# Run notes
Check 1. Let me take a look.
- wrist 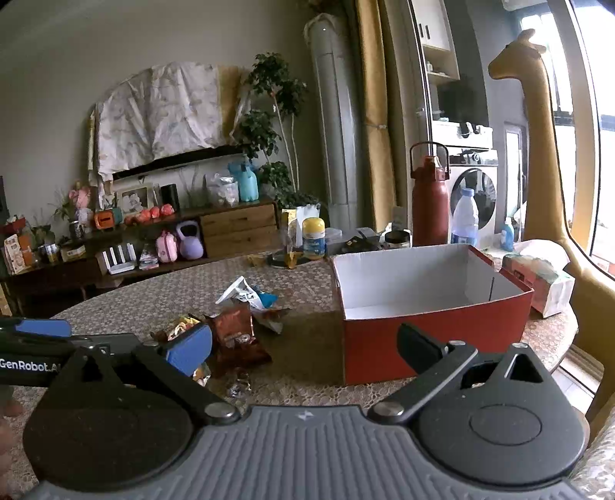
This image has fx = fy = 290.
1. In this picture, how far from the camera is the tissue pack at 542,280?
Approx. 0.39 m.
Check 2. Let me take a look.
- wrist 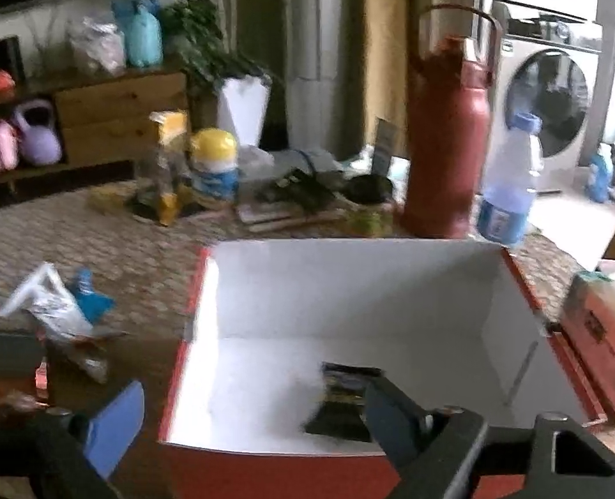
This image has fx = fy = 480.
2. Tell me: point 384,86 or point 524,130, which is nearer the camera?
Point 524,130.
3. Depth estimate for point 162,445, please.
Approx. 0.23 m.
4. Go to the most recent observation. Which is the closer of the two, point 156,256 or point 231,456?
Point 231,456.
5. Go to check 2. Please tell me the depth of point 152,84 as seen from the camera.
Approx. 1.63 m.
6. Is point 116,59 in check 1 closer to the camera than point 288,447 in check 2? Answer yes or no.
No.
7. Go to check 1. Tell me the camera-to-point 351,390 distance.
Approx. 0.35 m.
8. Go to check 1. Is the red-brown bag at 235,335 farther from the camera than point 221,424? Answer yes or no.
Yes.
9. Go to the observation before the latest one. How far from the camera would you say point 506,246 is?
Approx. 2.03 m.
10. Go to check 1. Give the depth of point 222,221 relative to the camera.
Approx. 1.83 m.
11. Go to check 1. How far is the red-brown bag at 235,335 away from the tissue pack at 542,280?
Approx. 0.54 m.
